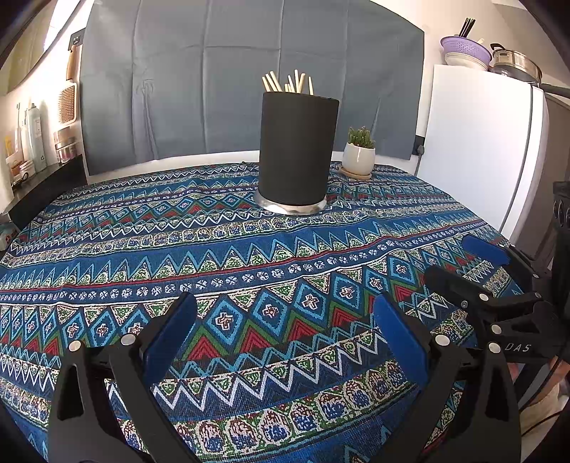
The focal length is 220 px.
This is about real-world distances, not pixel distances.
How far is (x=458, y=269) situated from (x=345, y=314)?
206 millimetres

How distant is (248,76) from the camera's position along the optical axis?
487mm

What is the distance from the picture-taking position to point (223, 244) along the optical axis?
0.24 m

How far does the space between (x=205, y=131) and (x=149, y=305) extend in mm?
523

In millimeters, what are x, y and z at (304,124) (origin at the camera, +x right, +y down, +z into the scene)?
(26, -133, 247)

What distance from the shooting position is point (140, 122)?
0.44 meters

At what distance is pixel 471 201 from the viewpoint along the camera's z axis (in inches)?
26.65

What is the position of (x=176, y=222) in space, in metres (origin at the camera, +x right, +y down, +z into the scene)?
(-0.143, -0.013, 0.267)

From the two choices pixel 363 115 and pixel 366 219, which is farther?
pixel 363 115

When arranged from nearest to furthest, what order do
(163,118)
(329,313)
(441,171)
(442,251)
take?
(329,313), (442,251), (163,118), (441,171)

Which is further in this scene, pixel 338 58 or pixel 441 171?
pixel 441 171

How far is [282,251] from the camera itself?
0.24 meters

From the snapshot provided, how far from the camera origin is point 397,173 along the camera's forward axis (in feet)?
1.97

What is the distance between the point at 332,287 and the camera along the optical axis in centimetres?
19.7

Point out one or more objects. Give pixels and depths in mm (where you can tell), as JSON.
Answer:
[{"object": "patterned tablecloth", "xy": [214, 256], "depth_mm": 220}, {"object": "white pot", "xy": [359, 153], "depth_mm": 461}, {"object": "tall black cylindrical holder", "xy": [297, 153], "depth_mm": 269}, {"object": "white fridge", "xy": [473, 142]}]

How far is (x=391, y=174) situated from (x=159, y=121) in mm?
672

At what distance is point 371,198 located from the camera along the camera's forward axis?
38.3 centimetres

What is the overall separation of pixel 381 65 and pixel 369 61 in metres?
0.06
